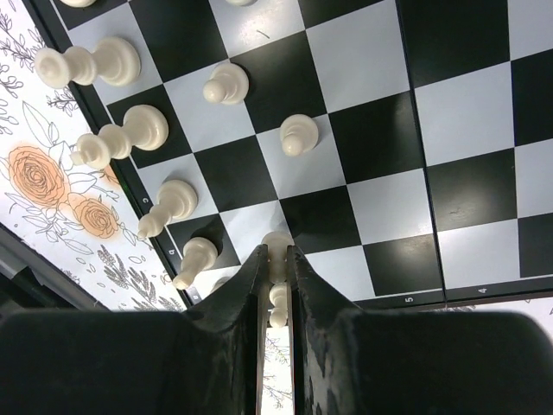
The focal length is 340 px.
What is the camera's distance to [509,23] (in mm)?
110

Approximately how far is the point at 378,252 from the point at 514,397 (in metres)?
0.133

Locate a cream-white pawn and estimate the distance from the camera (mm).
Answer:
(277, 242), 152 mm

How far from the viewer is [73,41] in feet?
0.464

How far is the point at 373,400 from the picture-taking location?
0.036 m

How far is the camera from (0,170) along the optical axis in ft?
0.664

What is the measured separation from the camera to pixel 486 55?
0.115 metres

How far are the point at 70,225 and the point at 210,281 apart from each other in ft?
0.331

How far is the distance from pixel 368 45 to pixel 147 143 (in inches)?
3.82

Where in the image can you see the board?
(449, 112)

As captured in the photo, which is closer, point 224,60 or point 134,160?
point 224,60

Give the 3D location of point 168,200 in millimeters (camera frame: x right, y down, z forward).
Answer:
(-51, -5, 154)

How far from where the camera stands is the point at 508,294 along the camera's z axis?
15.6 centimetres

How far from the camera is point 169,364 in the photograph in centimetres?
4.2

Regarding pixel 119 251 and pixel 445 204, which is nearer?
pixel 445 204

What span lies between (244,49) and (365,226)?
3.54 inches

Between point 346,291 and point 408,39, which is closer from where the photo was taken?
point 408,39

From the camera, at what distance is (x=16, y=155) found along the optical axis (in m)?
0.195

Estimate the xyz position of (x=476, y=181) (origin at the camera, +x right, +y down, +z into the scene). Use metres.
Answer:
(0.079, -0.012, 0.135)
